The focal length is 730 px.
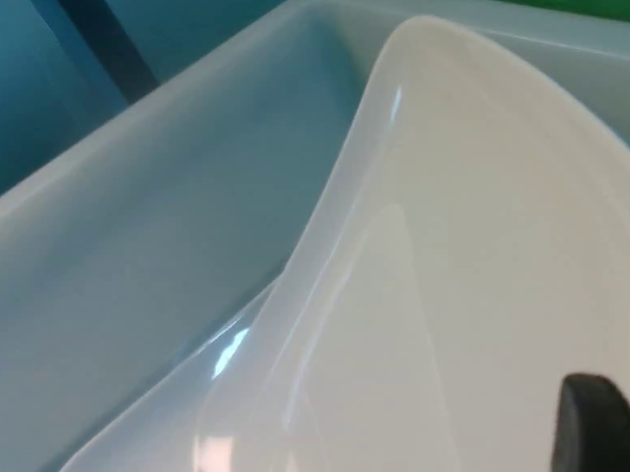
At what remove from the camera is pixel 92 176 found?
37.6cm

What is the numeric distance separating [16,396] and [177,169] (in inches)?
5.44

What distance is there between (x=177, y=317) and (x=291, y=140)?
117mm

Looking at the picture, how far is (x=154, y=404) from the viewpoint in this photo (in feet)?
1.269

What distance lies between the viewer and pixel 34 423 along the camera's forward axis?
395 mm

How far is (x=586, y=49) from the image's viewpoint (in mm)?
285

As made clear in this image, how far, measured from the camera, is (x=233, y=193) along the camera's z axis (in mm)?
415

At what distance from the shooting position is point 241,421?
0.339 meters

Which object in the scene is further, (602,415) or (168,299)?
(168,299)

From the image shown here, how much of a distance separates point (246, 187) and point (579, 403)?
1.098ft

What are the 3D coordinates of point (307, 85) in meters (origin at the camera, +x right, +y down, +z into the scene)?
(-0.004, -0.085, 0.415)

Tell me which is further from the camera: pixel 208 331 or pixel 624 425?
pixel 208 331

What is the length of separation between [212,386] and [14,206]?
4.93 inches

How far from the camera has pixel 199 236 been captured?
0.413m

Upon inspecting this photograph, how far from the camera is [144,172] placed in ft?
1.273

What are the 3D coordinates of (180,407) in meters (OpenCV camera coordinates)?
(-0.066, 0.086, 0.376)

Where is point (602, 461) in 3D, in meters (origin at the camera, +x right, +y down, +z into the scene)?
(0.034, 0.027, 0.084)

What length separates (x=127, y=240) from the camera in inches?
15.48

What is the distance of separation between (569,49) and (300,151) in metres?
0.178

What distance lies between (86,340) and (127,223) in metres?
0.065
